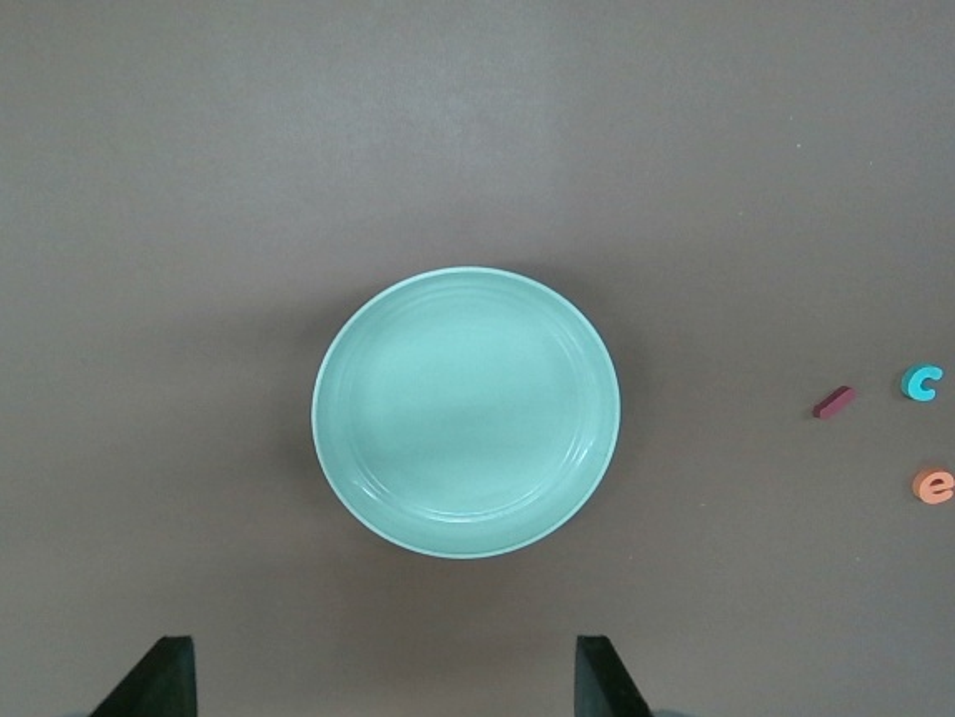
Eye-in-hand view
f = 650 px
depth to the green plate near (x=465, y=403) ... 17 inches
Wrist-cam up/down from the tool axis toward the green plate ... up
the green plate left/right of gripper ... right
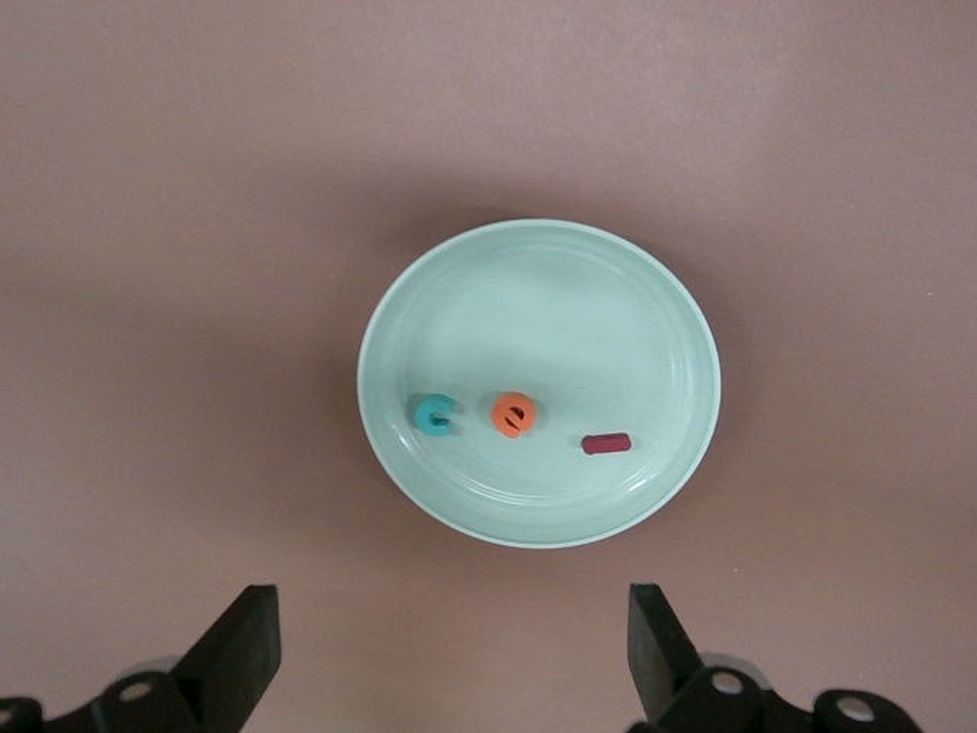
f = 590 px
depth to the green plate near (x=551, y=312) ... 13 inches
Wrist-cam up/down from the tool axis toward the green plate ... up
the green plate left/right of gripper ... right
